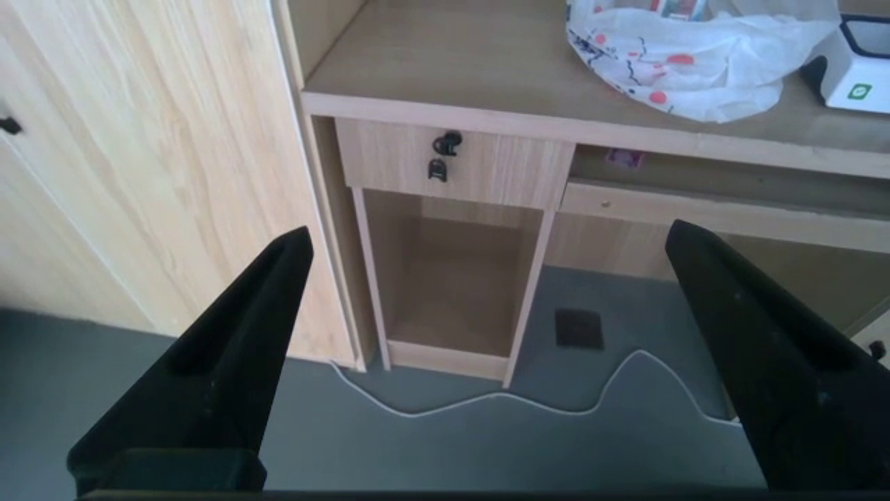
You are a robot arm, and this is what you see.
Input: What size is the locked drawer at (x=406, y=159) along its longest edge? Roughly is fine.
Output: 0.28 meters
